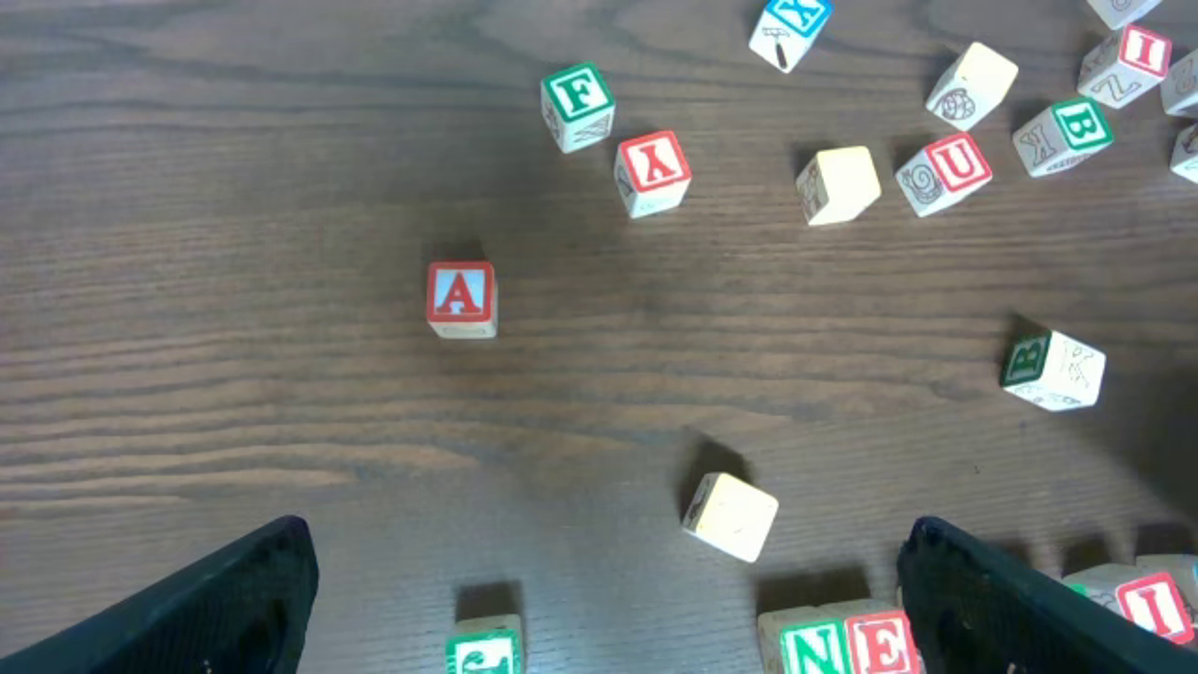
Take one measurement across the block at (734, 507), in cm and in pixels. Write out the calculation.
True span ≈ 3.1 cm
Opposite edges: (716, 548), (745, 483)
Span in the image = √((745 - 716)² + (548 - 483)²) = 71 px
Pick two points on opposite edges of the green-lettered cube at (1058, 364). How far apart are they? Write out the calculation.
True span ≈ 3.7 cm
Opposite edges: (1040, 404), (1070, 340)
Span in the image = √((1070 - 1040)² + (404 - 340)²) = 71 px
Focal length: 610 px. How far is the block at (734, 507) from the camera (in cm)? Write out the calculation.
Depth = focal length × true span / span in the image = 610 × 3.1 / 71 = 26.6 cm
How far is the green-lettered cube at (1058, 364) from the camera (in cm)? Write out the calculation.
Depth = focal length × true span / span in the image = 610 × 3.7 / 71 = 31.8 cm
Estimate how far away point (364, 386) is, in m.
0.302
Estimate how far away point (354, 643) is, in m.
0.274
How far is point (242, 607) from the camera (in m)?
0.078
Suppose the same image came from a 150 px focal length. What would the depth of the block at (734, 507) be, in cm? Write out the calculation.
Depth = focal length × true span / span in the image = 150 × 3.1 / 71 = 6.5 cm
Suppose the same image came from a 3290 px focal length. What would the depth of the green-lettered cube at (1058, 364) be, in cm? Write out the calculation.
Depth = focal length × true span / span in the image = 3290 × 3.7 / 71 = 171.5 cm
